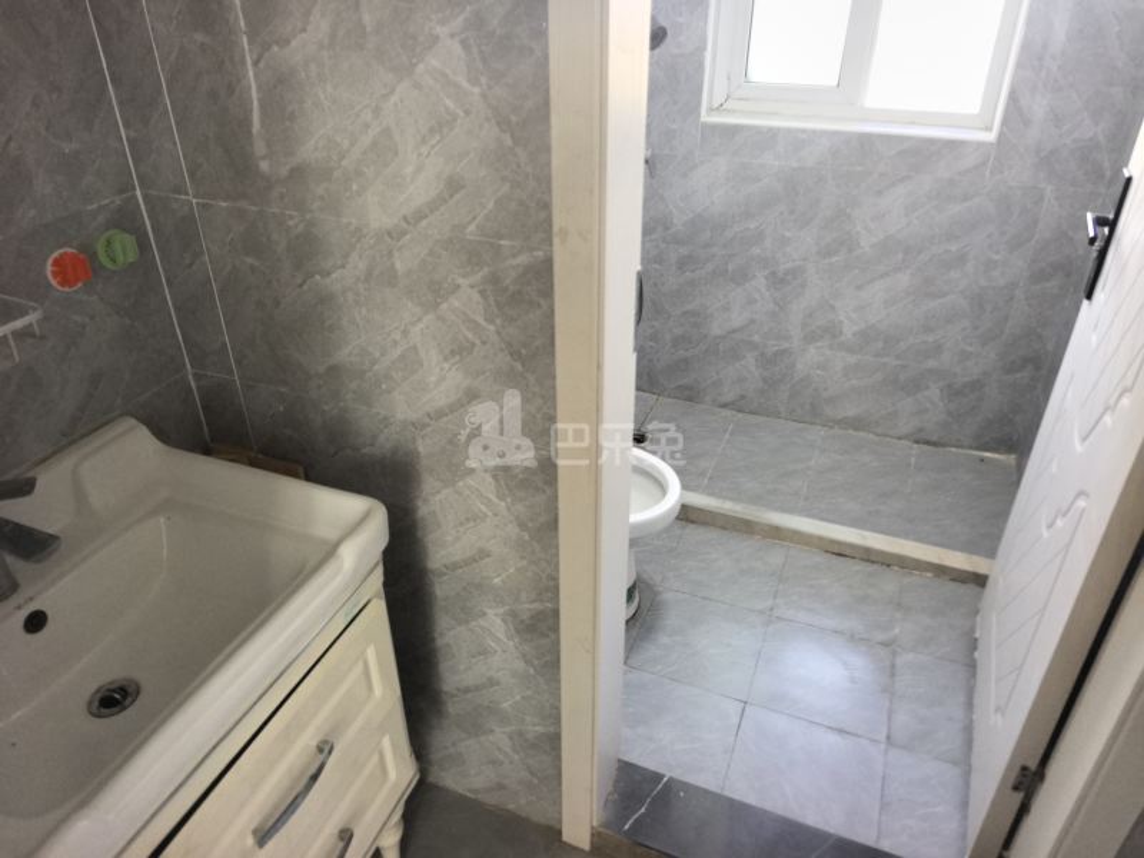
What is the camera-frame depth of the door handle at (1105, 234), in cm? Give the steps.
Edge pixels: (1128, 168), (1083, 297)
Physical size parallel to the image plane ≈ 25.3 cm
Apparent size = √((1128 − 1083)² + (297 − 168)²) = 137 px
Focal length ≈ 790 px
Distance from the camera = focal length × physical size / apparent size = 790 × 25.3 / 137 = 145.9 cm
